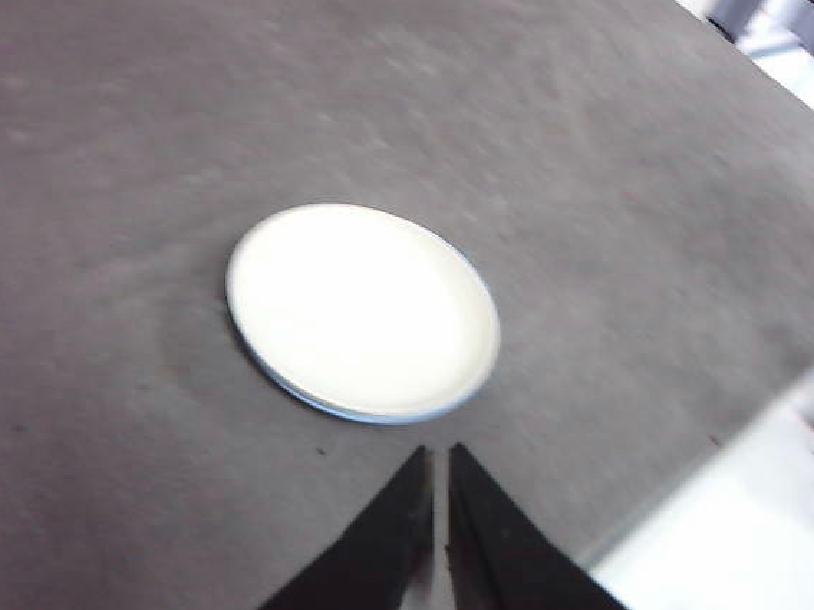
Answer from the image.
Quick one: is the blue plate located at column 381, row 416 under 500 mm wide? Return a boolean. True
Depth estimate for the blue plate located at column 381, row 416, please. 453 mm
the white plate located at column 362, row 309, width 214 mm
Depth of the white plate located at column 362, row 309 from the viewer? 518 mm
